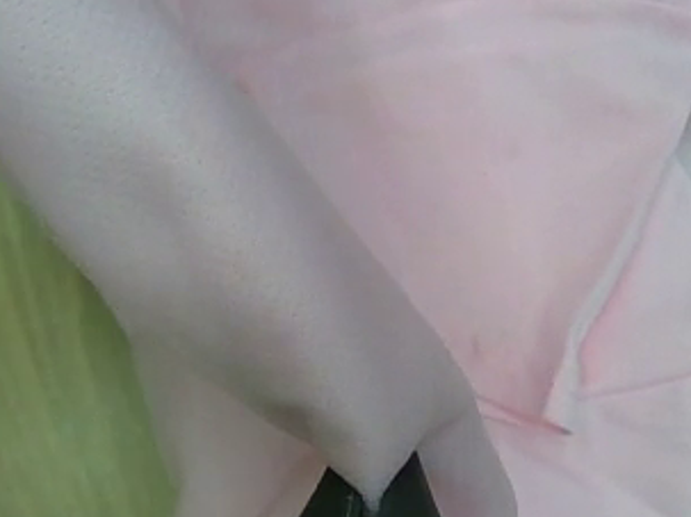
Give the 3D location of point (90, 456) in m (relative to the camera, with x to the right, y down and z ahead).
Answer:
(-0.078, 0.061, 0.276)

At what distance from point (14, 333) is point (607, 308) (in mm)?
180

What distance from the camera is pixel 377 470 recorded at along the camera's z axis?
0.422 ft

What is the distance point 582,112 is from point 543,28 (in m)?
0.027

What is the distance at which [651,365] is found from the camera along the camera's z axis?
271 mm

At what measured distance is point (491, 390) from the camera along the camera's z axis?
271mm

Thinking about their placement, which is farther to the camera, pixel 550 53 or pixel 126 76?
pixel 550 53

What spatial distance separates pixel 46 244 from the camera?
27.5 centimetres

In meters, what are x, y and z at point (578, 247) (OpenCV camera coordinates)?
(0.071, -0.003, 0.269)

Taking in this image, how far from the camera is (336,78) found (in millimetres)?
272

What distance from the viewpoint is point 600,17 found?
0.881 ft

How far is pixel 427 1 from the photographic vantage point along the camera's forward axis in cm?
26.9

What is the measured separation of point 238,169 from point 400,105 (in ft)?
0.513

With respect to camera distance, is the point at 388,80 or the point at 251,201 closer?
the point at 251,201

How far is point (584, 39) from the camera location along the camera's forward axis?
0.882 ft

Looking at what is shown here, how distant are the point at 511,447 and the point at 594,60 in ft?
0.393

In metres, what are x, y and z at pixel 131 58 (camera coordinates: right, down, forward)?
(-0.027, -0.025, 0.119)

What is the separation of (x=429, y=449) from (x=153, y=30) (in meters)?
0.077

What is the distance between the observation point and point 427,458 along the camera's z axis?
0.480 ft

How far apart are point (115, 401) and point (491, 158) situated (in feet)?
0.446
